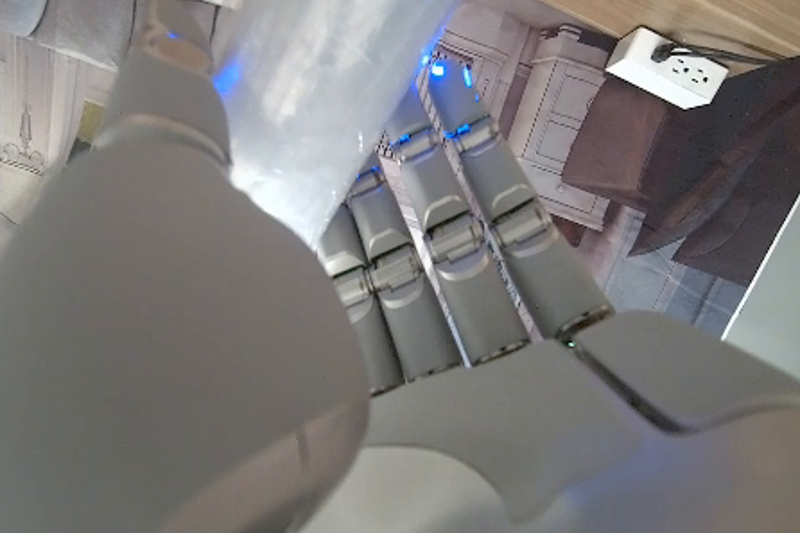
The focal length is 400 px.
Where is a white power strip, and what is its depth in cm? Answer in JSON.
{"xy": [682, 79], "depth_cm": 58.1}
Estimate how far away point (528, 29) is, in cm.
65.9
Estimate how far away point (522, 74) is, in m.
0.672
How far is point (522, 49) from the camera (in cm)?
66.5
